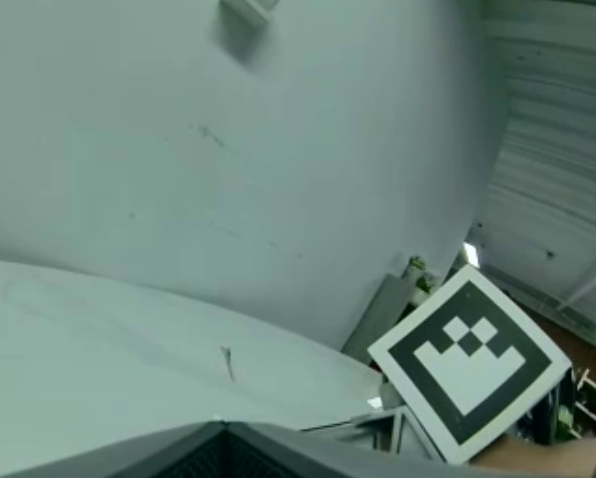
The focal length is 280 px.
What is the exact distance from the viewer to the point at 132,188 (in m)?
0.414

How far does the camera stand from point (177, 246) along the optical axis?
0.506m

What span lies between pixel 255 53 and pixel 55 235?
18.96 inches

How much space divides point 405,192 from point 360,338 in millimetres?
592

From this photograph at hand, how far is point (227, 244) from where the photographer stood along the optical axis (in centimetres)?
59.1

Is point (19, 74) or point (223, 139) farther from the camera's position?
point (223, 139)

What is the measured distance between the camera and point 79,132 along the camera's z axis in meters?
0.331

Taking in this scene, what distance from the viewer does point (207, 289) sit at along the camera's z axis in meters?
0.588

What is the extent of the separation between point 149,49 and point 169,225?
302 mm

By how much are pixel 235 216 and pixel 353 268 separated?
1.762 feet

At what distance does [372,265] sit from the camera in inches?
42.24

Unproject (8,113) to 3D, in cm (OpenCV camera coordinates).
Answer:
(-37.4, -19.7, 24.9)

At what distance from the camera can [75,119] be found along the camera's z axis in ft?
1.056

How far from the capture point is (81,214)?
36.4 cm

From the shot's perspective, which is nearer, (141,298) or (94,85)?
(94,85)

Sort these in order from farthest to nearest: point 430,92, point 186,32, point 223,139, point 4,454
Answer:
point 430,92 → point 223,139 → point 186,32 → point 4,454

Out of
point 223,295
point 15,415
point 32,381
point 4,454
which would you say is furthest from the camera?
point 223,295

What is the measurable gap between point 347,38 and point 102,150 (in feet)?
1.989

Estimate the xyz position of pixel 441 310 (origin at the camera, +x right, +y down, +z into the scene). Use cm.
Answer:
(6.8, 3.1, 13.0)

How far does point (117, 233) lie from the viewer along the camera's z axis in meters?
0.415

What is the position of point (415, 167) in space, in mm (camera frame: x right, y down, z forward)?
(429, -261, 1053)

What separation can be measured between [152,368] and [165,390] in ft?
0.124

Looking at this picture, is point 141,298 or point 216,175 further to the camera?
point 216,175
